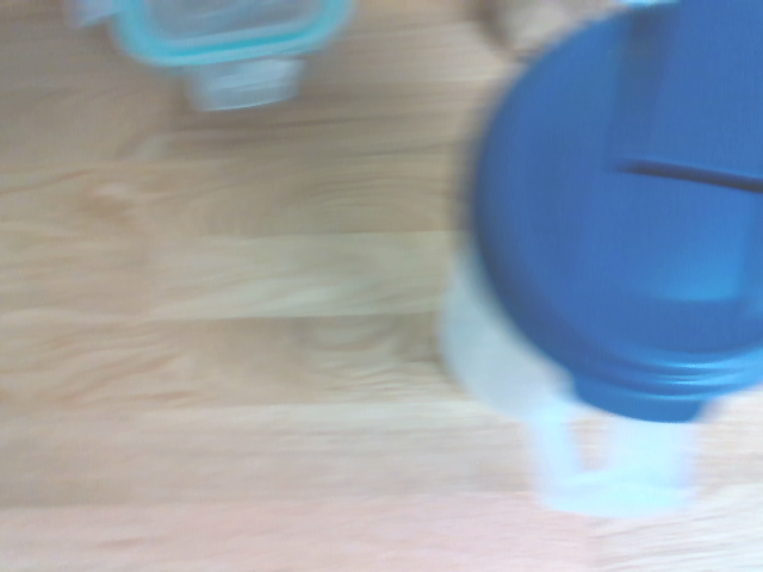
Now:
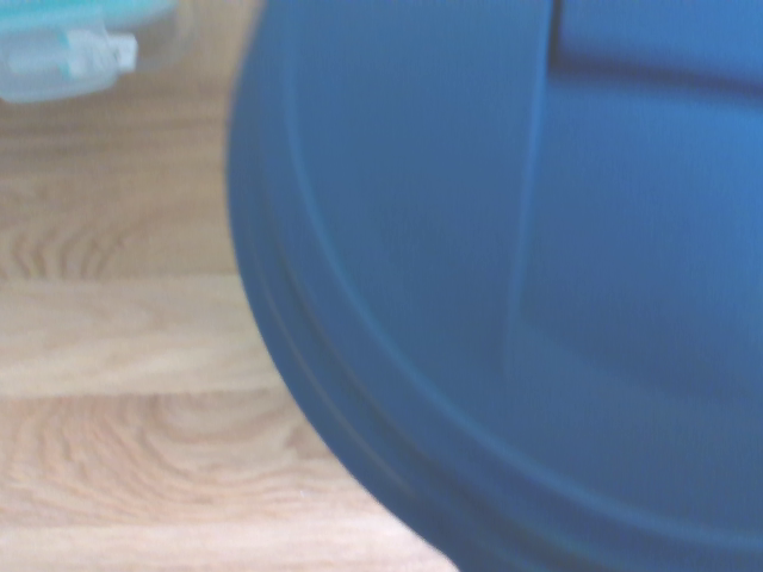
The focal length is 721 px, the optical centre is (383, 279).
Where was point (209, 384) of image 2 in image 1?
[338, 311]
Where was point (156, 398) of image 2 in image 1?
[303, 320]
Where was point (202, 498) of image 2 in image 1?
[337, 387]
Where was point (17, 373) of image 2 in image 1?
[207, 300]
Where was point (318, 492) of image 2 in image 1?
[415, 385]
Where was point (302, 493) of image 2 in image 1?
[404, 386]
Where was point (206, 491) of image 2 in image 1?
[340, 382]
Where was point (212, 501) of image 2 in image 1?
[344, 389]
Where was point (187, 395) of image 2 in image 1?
[324, 318]
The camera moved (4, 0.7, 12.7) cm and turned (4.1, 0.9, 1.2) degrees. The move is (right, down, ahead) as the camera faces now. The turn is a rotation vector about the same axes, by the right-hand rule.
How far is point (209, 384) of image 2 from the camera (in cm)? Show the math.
Same point in image 1: (338, 311)
Lens distortion: small
With the camera's turn undone = (338, 311) rotated by (-4.1, -0.9, -1.2) degrees = (328, 364)
Disparity in x = 328 − 209 = 119 px
Pixels from centre = 328 − 383 = -55 px
Depth = (focal length × move right − pixels from centre × move ahead) / disparity = (721 × 4 − (-55) × 12.7) / 119 = (2884 − (-698.5)) / 119 = 3582.5 / 119 = 30.1 cm
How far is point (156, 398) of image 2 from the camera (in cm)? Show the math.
Same point in image 1: (303, 320)
Lens distortion: small
With the camera's turn undone = (303, 320) rotated by (-4.1, -0.9, -1.2) degrees = (292, 374)
Disparity in x = 292 − 156 = 136 px
Pixels from centre = 292 − 383 = -91 px
Depth = (focal length × move right − pixels from centre × move ahead) / disparity = (721 × 4 − (-91) × 12.7) / 136 = (2884 − (-1155.7)) / 136 = 4039.7 / 136 = 29.7 cm
